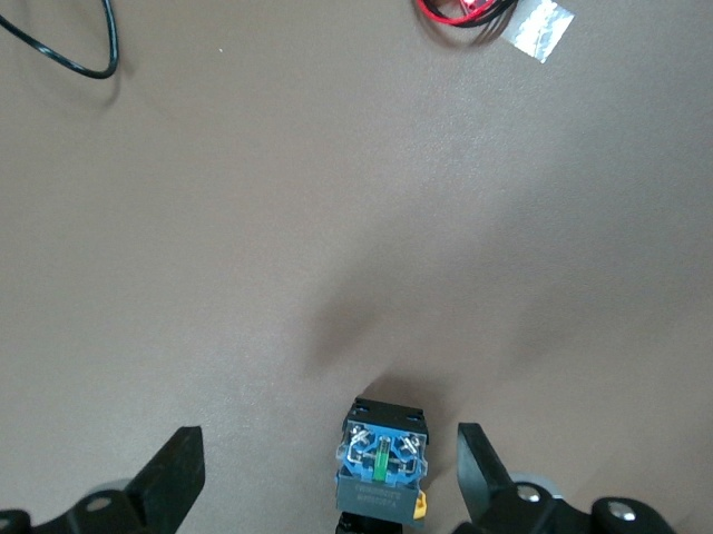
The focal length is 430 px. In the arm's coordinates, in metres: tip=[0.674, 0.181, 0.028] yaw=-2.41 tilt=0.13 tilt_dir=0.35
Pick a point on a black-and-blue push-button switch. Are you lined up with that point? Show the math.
Black-and-blue push-button switch: at (381, 465)
Where the gripper would land: (341, 414)
Offset right in the picture ≈ 0.017 m
Offset up in the picture ≈ -0.015 m
Picture right, in the arm's axes = (cos(yaw), sin(yaw)) = (cos(-2.41), sin(-2.41)) = (-0.744, -0.668)
Picture up, in the arm's axes = (-sin(yaw), cos(yaw)) = (0.668, -0.744)
Move = offset right * picture right + offset up * picture up = 0.017 * (-0.744, -0.668) + (-0.015) * (0.668, -0.744) = (-0.023, 0.000) m
Target = tip + move = (0.674, 0.181) + (-0.023, 0.000) = (0.651, 0.181) m
Distance to move = sqrt((-0.023)^2 + 0.000^2) = 0.023 m
Lined up (within 0.02 m)? 0.023 >= 0.02, so no
